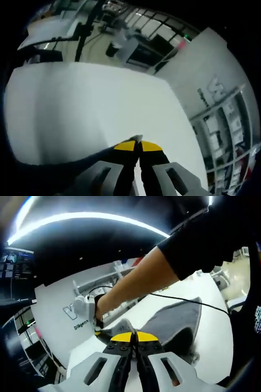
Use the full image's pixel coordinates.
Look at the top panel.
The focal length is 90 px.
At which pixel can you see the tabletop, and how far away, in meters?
[89,106], 0.238 meters

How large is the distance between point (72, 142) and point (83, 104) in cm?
11.8

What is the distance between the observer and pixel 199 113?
5.957 feet

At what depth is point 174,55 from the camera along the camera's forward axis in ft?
6.358

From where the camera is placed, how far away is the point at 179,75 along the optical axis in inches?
82.32

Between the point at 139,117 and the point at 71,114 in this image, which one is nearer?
the point at 71,114

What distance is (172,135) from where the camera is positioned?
1.315 feet

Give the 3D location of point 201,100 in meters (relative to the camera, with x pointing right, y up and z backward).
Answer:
(1.692, 0.043, -1.784)

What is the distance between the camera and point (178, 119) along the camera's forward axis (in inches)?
21.15

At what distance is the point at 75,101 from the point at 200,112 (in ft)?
8.088

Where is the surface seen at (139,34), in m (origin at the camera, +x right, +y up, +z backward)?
(0.080, 1.623, -1.623)

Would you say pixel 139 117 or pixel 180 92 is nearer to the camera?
pixel 139 117

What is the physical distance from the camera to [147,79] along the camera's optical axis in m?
0.551

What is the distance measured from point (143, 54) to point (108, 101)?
193.2 cm

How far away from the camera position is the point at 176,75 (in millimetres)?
2153

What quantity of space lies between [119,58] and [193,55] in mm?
1952

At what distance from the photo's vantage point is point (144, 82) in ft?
1.685

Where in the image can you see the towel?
(61, 173)

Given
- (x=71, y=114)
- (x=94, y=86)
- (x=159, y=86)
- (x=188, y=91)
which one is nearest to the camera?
(x=71, y=114)
